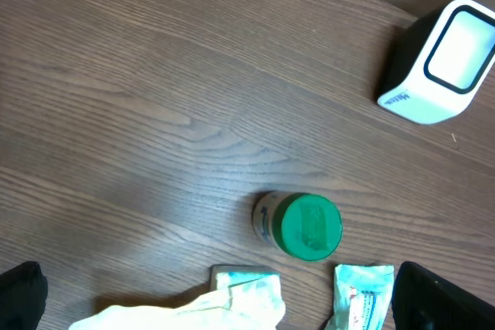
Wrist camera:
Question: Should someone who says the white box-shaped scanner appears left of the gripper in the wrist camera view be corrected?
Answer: yes

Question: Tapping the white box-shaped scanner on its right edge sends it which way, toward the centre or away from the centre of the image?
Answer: toward the centre

